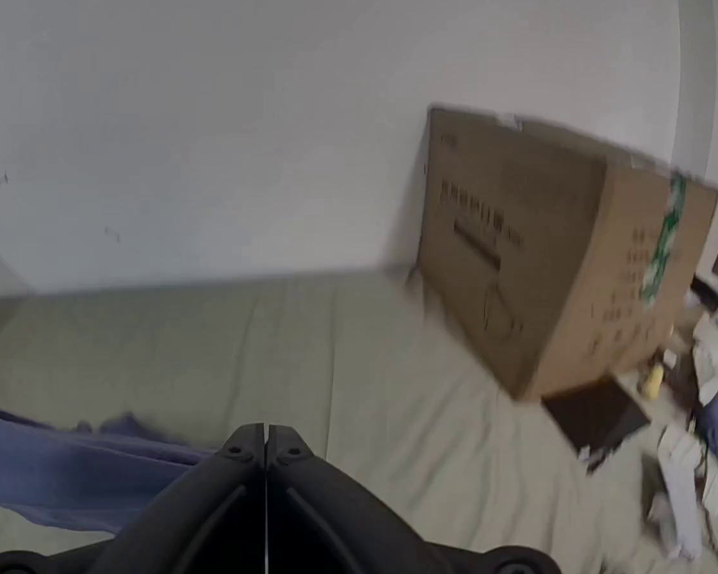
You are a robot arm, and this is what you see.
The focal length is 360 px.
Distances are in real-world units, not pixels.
Question: Length of the straight line joining point (552, 95) and point (207, 390)?
Answer: approximately 51.8 inches

Question: What's the camera depth reading for point (552, 95)?
Answer: approximately 40.2 inches

Question: Which one is farther, camera-wise: point (91, 72) or point (399, 198)?
Answer: point (399, 198)

Question: Is point (207, 390) more than 37 inches from where the picture was taken? Return a boolean.
Answer: false

